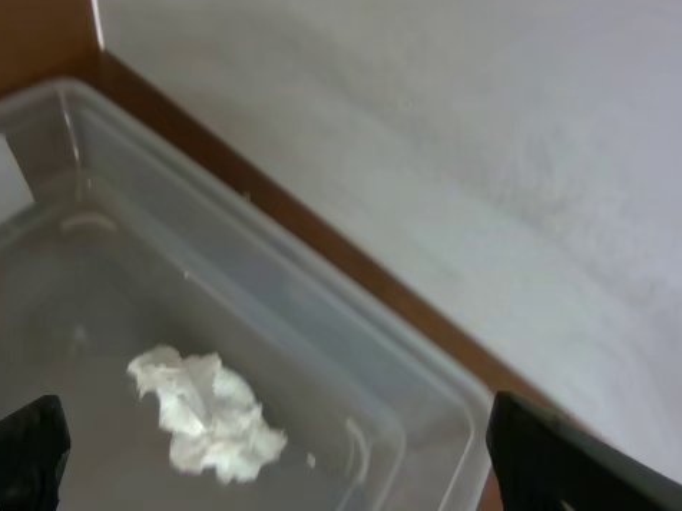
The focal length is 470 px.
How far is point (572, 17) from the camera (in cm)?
20.6
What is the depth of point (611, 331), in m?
0.280
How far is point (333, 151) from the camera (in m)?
0.352
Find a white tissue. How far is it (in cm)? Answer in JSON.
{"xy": [225, 440], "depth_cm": 27.6}
